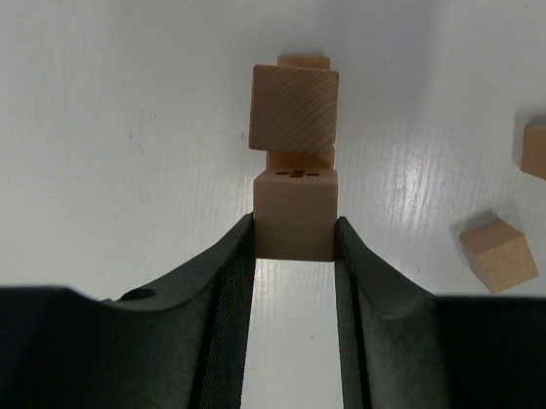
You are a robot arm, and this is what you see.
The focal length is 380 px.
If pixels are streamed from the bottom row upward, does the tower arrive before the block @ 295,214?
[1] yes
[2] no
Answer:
2
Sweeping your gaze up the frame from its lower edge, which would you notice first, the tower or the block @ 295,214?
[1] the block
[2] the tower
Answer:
1
